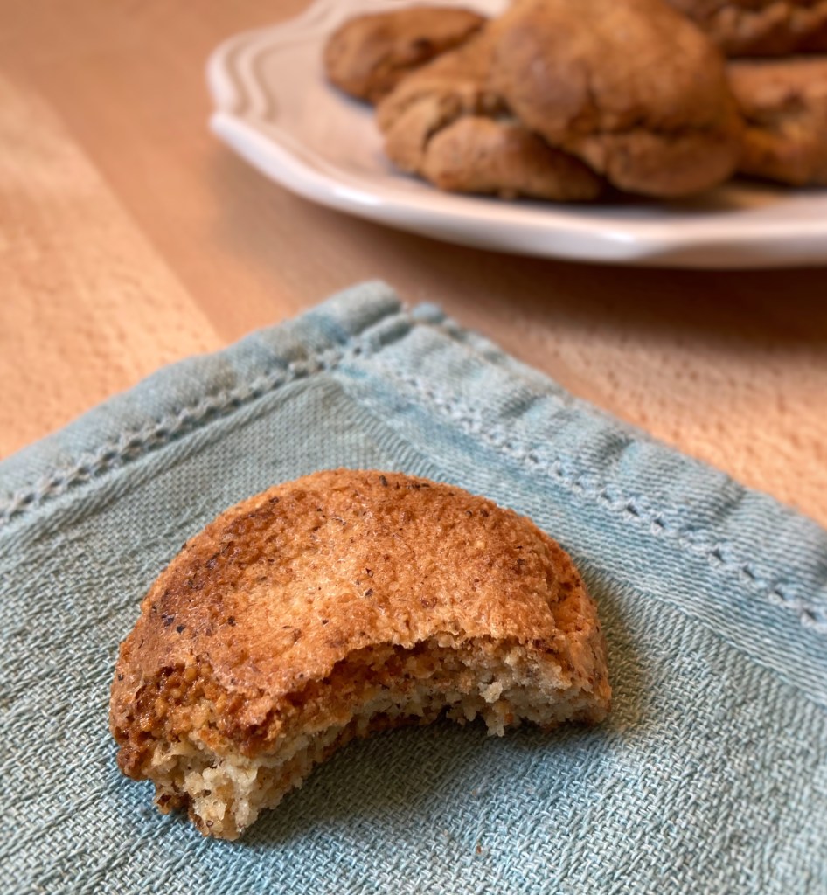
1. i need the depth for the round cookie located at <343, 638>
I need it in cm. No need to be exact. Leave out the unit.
17
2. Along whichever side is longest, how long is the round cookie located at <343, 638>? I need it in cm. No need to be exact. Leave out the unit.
6
